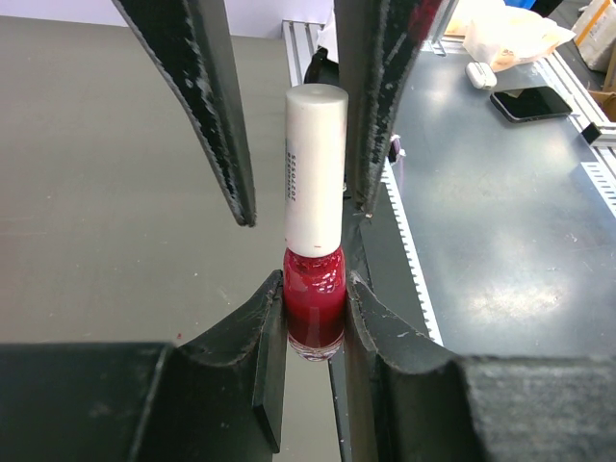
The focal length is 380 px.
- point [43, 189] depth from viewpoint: 434 millimeters
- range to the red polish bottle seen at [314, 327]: 117 millimeters
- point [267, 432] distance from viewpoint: 88 millimeters
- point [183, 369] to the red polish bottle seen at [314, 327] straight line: 79 millimeters
